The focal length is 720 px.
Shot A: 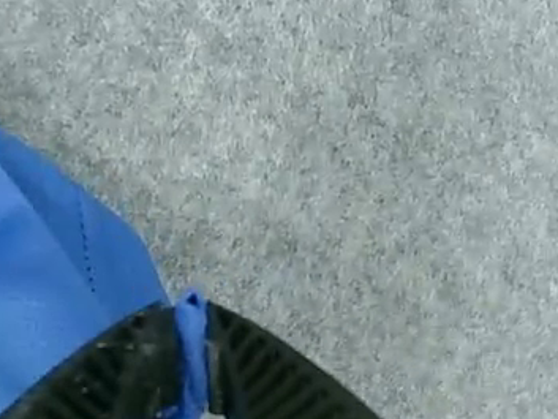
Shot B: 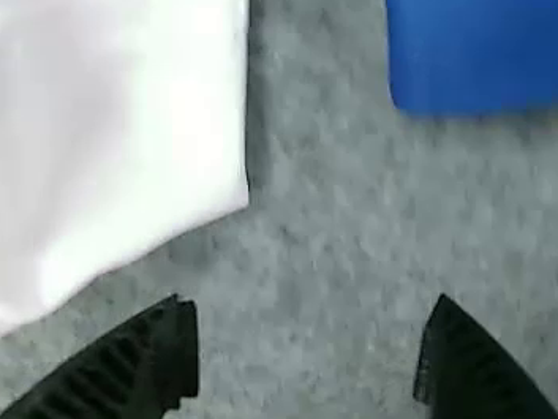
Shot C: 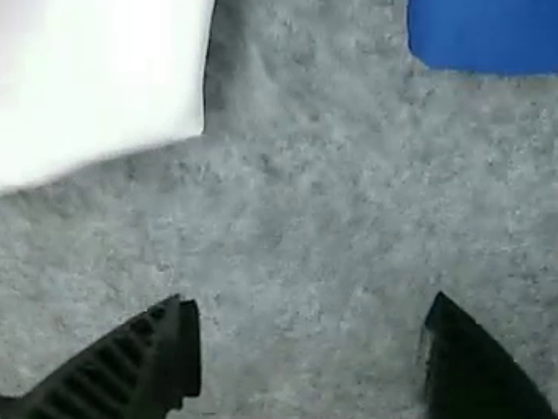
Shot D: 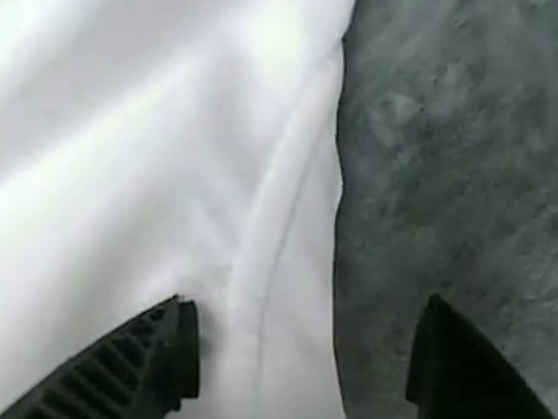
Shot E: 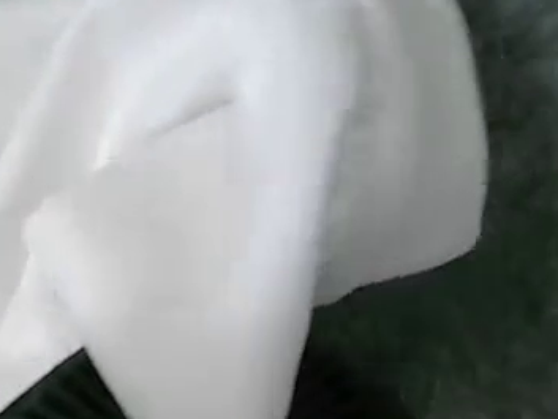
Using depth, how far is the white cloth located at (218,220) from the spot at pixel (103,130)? 3.0 cm
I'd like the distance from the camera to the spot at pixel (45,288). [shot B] 21.5 cm
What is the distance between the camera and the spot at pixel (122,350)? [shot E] 11.3 cm
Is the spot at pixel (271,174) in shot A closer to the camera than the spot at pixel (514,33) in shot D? no
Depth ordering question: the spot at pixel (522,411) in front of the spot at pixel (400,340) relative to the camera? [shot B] yes
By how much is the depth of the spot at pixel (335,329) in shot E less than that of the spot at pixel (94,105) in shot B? 6.7 cm
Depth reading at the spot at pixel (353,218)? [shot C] 18.0 cm
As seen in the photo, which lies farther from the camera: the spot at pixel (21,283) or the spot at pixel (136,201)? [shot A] the spot at pixel (136,201)
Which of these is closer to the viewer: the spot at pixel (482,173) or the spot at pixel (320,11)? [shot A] the spot at pixel (320,11)
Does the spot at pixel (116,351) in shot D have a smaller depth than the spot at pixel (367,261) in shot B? yes
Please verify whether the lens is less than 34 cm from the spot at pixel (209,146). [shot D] yes
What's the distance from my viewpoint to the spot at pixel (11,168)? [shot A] 15.9 cm
